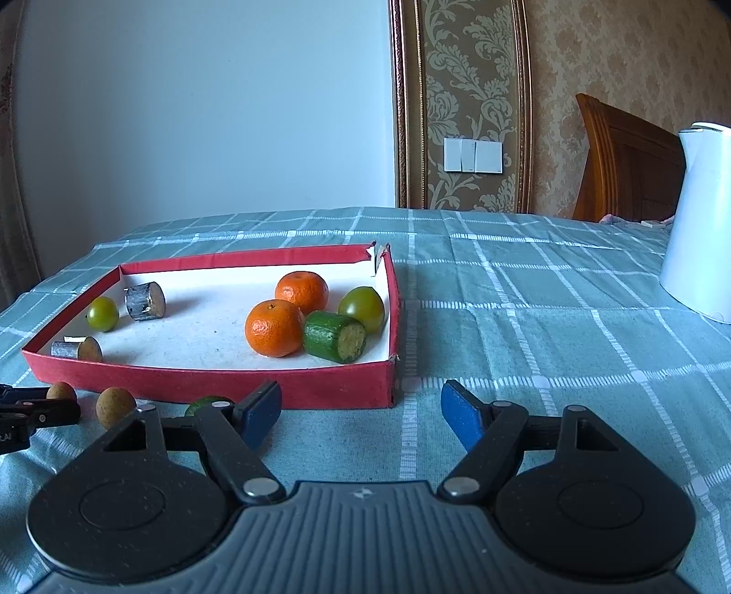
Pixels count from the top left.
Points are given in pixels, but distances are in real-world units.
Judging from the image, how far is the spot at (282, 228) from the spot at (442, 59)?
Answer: Roughly 59.5 cm in a straight line.
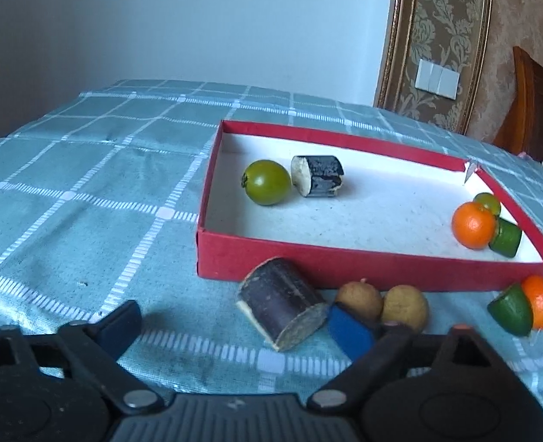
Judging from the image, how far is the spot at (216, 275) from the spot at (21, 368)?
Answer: Roughly 12.3 cm in a straight line.
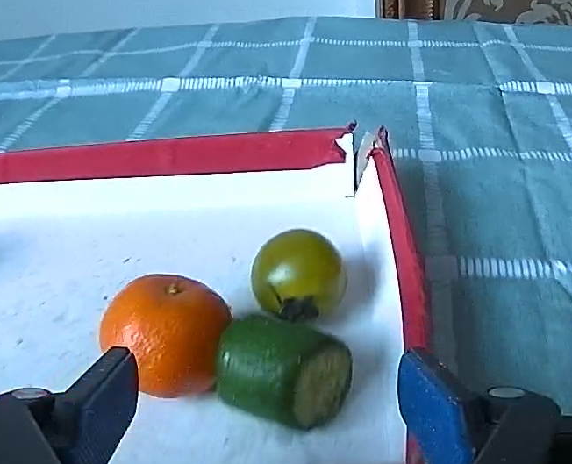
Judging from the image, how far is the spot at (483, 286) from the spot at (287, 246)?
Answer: Roughly 8.2 cm in a straight line.
